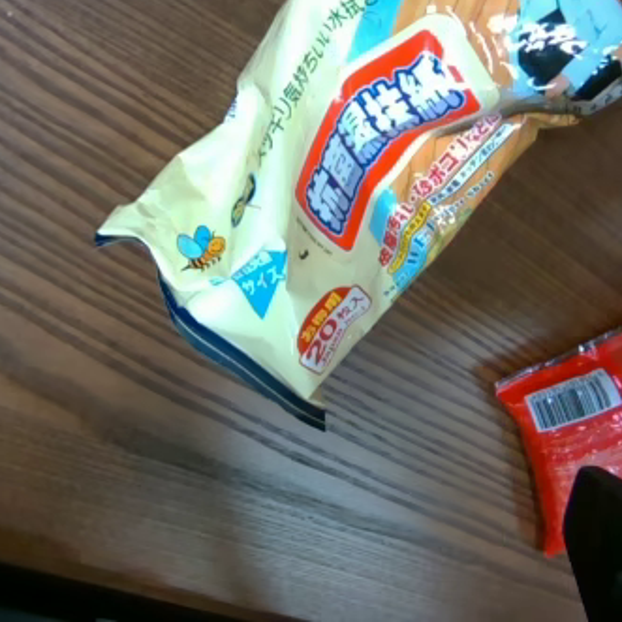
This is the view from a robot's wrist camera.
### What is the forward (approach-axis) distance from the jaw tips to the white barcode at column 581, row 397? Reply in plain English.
The forward distance from the fingertips along the tool axis to the white barcode at column 581, row 397 is 7.6 in.

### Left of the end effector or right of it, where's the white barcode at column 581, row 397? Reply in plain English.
Aligning the TCP with the white barcode at column 581, row 397 requires a shift to the right.

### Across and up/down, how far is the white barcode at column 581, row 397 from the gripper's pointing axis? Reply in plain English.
Aligning the claw with the white barcode at column 581, row 397 in the tool frame takes 6.7 in right and 4.8 in down.

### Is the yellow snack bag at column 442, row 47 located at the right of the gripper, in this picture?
yes

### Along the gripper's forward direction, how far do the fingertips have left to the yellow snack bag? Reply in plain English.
In the pointing direction, the distance still to close between the jaws and the yellow snack bag is 5.9 in.

